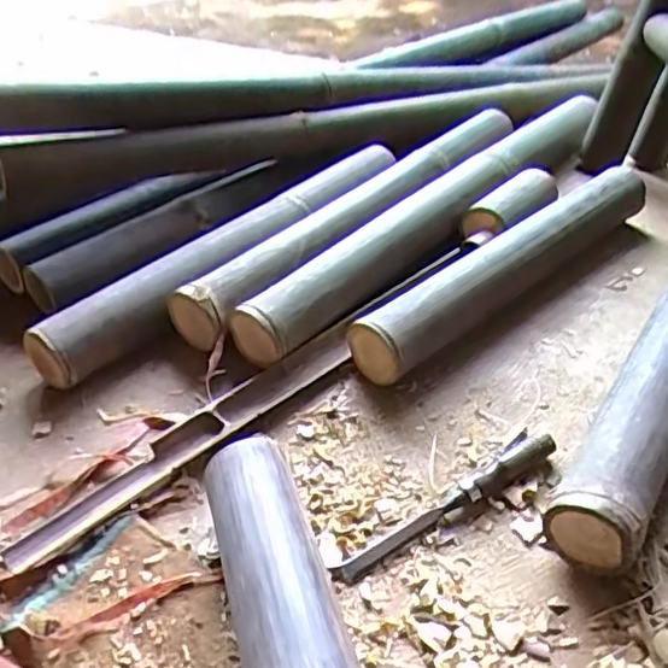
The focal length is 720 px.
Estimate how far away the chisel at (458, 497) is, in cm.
64.4
